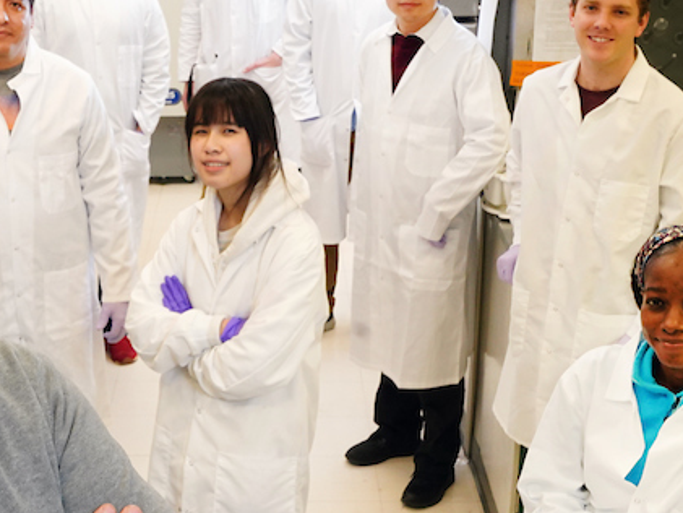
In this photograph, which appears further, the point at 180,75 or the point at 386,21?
the point at 180,75

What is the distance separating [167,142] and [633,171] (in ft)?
12.9

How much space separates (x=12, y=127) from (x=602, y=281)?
4.79ft

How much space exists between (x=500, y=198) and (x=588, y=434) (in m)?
1.57

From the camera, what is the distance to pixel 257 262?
103 inches

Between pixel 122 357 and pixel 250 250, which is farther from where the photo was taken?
pixel 122 357

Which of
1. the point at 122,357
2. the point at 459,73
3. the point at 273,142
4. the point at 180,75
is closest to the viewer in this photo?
the point at 273,142

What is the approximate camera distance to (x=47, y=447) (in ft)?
4.59

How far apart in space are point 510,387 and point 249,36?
8.77 feet

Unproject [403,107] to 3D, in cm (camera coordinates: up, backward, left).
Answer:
(40, -378, -17)

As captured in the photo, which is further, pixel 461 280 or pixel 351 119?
pixel 351 119

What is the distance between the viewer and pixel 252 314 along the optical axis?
259 centimetres

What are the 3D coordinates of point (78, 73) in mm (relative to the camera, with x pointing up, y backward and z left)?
(452, -3390, 657)

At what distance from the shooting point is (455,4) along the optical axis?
6518 millimetres

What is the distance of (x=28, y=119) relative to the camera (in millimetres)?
3282

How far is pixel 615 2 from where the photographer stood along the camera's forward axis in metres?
3.10

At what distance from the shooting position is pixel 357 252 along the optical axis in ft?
13.3

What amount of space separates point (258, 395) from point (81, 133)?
3.52 ft

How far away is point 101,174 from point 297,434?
3.48 feet

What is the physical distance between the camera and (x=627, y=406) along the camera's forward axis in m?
2.18

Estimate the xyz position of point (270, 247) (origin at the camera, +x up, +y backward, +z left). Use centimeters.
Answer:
(2, -260, 14)

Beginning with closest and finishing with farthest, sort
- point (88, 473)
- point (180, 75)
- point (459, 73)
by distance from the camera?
point (88, 473), point (459, 73), point (180, 75)

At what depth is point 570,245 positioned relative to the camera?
126 inches
